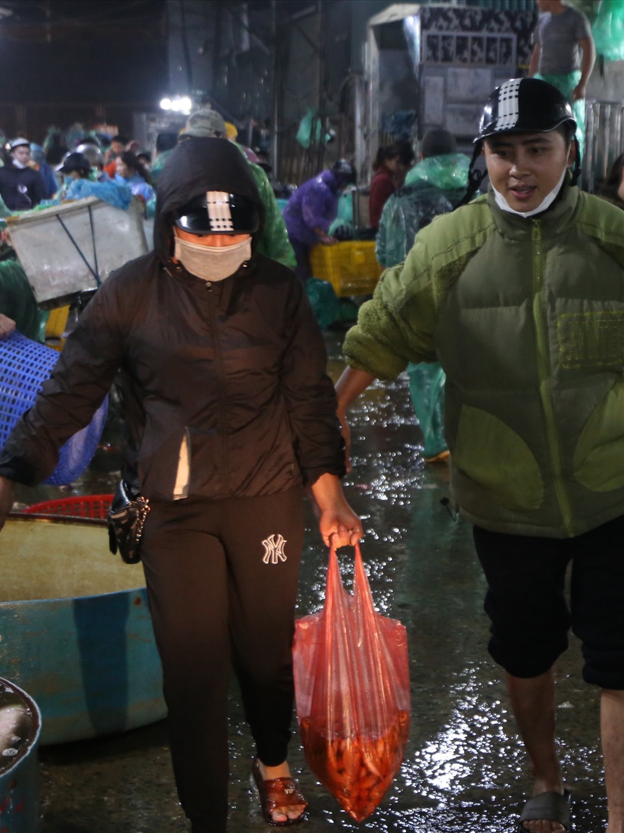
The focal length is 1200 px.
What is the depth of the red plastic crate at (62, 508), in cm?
497.3
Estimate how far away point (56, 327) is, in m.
9.578
